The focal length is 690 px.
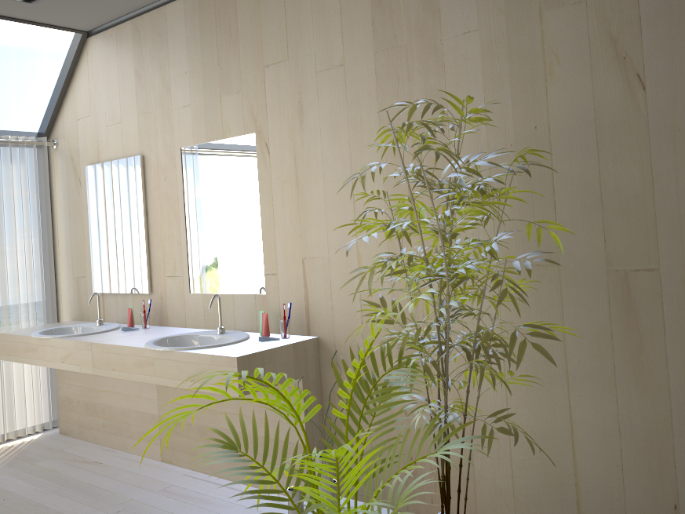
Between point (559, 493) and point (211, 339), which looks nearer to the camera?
point (559, 493)

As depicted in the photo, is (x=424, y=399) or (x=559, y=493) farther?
(x=559, y=493)

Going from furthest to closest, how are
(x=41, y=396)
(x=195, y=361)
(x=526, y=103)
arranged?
(x=41, y=396) → (x=195, y=361) → (x=526, y=103)

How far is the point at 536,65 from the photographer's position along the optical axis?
2635 millimetres

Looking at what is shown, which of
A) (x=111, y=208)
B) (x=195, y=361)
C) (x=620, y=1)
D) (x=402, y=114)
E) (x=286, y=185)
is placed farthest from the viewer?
(x=111, y=208)

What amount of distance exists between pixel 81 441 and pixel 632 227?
386cm

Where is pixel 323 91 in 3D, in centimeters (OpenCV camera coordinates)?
(-9, -81, 335)

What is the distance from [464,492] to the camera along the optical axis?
119 inches

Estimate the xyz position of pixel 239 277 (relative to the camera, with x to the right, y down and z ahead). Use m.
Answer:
(-0.57, 0.11, 3.85)

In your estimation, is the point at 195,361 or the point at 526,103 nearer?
the point at 526,103

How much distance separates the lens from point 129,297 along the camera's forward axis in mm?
4559

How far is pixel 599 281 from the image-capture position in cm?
255

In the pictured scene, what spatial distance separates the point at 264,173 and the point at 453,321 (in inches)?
66.6

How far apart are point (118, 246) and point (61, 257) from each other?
788 mm

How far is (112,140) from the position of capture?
4572 mm

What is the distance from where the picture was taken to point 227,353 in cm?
320

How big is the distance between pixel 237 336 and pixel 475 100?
5.65 ft

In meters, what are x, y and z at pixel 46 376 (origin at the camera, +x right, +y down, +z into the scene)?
(-2.08, 0.83, 5.00)

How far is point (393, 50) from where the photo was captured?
306 centimetres

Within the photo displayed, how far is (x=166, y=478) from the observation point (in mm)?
3929

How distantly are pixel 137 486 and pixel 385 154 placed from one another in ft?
7.35

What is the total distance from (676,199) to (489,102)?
73cm

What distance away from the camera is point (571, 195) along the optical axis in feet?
8.50
